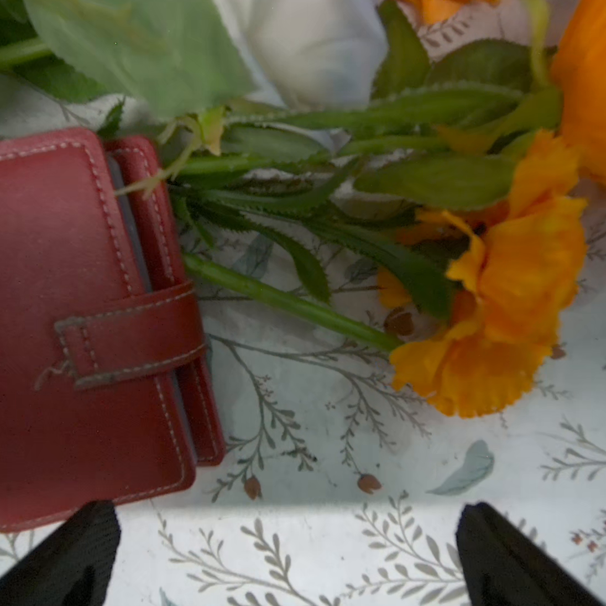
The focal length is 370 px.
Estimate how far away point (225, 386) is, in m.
0.139
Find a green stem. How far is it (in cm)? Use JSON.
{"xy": [203, 268], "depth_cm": 11.8}
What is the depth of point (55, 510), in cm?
11.8
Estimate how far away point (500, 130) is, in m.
0.114
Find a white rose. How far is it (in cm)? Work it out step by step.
Pixel: (306, 31)
Edges: (235, 45), (387, 45)
Apparent span = 387 − 235 = 152 px
Real span ≈ 3.2 cm
Distance = focal length × real span / apparent span = 370 × 3.2 / 152 = 7.8 cm
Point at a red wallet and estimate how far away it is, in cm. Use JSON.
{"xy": [29, 276], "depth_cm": 10.0}
